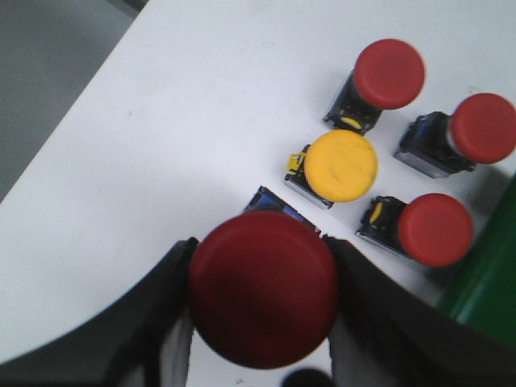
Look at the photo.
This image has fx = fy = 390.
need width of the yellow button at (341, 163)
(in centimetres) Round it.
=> Approximately 4 centimetres.
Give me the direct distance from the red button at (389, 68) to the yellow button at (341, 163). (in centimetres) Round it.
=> Approximately 6 centimetres.
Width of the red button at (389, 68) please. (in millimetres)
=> 38 millimetres, roughly.
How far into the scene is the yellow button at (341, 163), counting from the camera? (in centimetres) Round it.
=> The yellow button at (341, 163) sits about 20 centimetres away.
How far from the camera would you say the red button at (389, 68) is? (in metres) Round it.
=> Somewhere near 0.21 metres.
